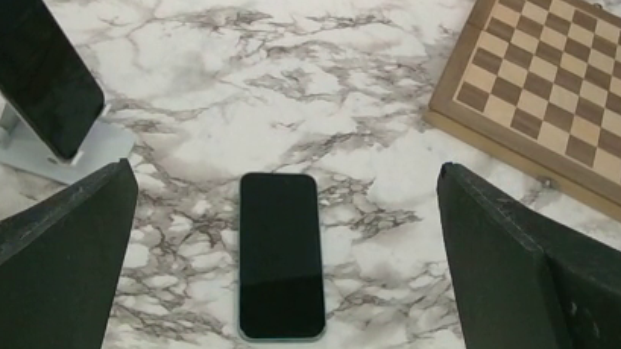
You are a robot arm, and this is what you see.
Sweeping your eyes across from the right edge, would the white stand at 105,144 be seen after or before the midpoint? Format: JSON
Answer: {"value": "after"}
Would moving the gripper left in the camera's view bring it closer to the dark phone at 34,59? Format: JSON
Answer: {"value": "yes"}
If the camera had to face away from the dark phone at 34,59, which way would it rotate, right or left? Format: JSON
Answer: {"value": "right"}
